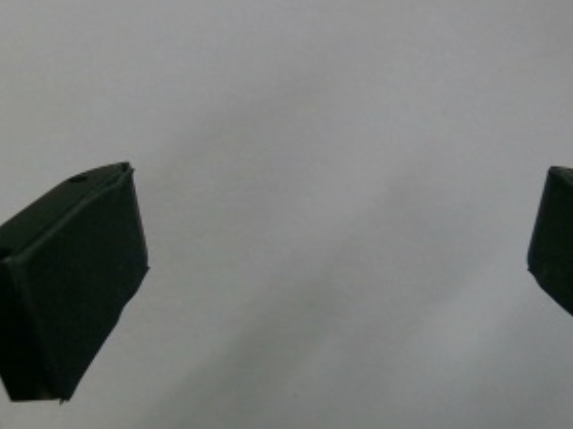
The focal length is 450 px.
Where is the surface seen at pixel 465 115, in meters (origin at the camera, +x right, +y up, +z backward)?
(0.072, 0.039, -0.175)

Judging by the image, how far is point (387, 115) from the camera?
0.18 metres

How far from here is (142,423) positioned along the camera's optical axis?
14.3cm

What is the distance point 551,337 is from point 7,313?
150 mm

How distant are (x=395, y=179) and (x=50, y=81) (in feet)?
0.51

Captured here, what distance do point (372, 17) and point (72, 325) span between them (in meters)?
0.18

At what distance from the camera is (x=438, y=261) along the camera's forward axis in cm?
15.4

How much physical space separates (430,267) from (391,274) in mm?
14

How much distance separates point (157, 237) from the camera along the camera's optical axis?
6.64 inches

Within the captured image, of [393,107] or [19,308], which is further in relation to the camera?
[393,107]

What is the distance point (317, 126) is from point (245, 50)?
51mm

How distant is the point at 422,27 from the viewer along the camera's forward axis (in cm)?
19.4

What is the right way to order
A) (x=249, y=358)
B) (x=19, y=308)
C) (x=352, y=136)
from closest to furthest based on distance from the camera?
(x=19, y=308) < (x=249, y=358) < (x=352, y=136)

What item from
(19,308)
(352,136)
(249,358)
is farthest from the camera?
(352,136)

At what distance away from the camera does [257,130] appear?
0.18m

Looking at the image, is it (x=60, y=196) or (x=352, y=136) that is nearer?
(x=60, y=196)

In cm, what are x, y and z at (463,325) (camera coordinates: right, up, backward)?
(5.9, -3.7, -14.5)

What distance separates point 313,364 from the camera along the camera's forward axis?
14.5 centimetres

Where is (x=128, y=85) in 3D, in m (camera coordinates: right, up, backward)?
(-0.068, 0.056, -0.198)

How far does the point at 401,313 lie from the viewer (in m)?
0.15

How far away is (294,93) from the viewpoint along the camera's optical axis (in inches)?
7.40

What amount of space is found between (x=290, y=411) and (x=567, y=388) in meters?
0.09

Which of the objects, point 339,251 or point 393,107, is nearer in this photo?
point 339,251
